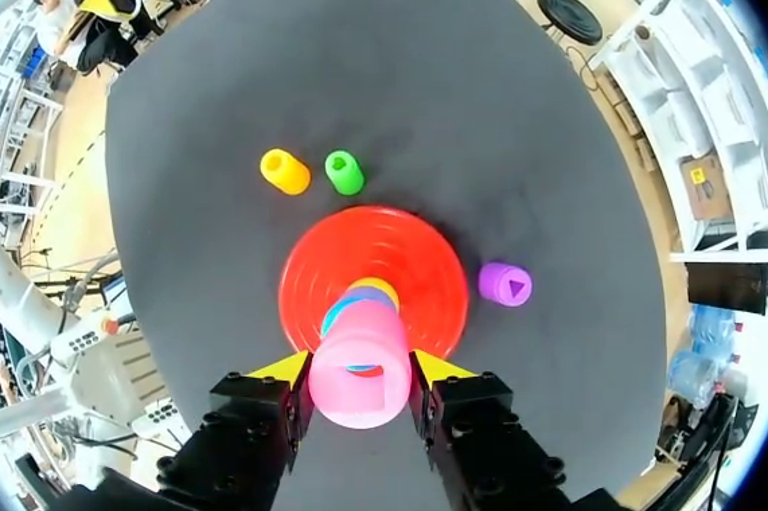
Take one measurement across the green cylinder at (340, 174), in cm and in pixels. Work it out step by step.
Physical size ≈ 2.5 cm
Endpoints: (330, 181), (358, 164)
Size in pixels = √((358 − 330)² + (181 − 164)²) = 33 px
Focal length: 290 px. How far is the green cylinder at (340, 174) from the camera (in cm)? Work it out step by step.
Depth = focal length × physical size / size in pixels = 290 × 2.5 / 33 = 22.0 cm
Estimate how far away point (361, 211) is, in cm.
24.1
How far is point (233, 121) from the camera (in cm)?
27.5
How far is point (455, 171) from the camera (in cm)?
25.7
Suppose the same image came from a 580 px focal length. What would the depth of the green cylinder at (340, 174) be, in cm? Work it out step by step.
Depth = focal length × physical size / size in pixels = 580 × 2.5 / 33 = 43.9 cm
